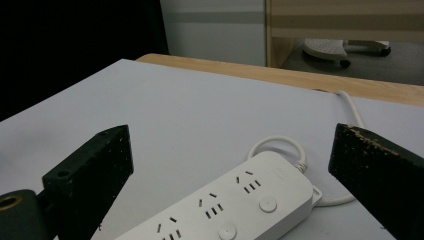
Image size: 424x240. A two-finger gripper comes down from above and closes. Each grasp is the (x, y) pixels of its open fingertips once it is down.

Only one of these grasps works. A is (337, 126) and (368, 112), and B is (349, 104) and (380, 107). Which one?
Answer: A

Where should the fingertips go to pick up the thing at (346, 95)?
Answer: [[338, 109], [359, 108]]

